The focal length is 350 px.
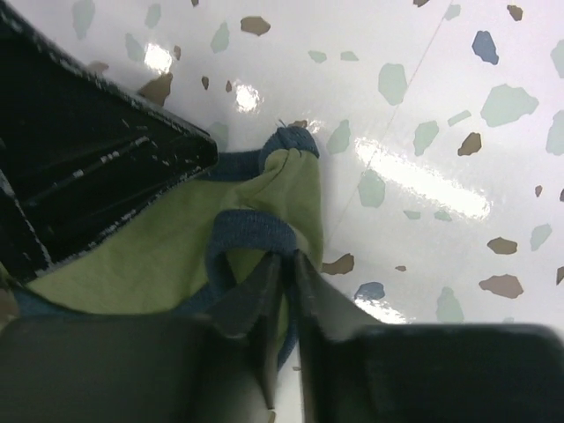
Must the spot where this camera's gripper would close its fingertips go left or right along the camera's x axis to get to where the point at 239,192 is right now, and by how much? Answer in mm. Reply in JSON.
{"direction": "left", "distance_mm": 20}

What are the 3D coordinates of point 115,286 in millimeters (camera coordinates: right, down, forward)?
(-95, 38, 188)

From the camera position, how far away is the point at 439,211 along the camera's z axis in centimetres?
16.8

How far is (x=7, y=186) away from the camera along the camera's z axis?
0.086 m

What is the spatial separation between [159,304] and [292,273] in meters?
0.088

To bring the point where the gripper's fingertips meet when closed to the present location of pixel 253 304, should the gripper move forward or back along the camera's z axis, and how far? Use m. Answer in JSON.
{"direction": "back", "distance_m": 0.060}

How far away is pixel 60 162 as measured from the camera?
10.3 cm

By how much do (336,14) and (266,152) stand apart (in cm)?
7.1

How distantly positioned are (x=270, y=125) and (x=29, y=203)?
10.6 centimetres

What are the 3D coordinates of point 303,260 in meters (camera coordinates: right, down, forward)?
(0.005, 0.016, 0.131)

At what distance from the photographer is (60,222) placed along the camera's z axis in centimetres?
10.4

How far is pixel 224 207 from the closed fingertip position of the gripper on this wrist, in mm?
35

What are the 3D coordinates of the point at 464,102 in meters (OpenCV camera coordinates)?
(0.081, -0.053, 0.158)

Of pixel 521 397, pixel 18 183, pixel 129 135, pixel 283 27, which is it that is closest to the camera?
pixel 521 397

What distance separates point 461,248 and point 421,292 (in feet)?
0.097

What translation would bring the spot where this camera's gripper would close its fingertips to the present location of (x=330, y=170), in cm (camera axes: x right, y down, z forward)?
(2.1, -4.1, 2.0)

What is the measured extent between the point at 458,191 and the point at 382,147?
42 mm

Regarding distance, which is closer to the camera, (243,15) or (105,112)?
(105,112)

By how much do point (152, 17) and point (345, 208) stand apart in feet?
0.431

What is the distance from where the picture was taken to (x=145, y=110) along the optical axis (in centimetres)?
11.8

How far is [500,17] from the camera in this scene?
150 millimetres

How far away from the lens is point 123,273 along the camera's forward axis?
0.186 m

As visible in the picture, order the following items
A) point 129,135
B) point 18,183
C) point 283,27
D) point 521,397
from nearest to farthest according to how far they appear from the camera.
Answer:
point 521,397, point 18,183, point 129,135, point 283,27

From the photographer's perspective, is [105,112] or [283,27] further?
[283,27]

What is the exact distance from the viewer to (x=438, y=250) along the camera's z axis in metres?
0.171

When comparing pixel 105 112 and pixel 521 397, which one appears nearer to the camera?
pixel 521 397

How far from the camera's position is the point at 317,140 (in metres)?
0.168
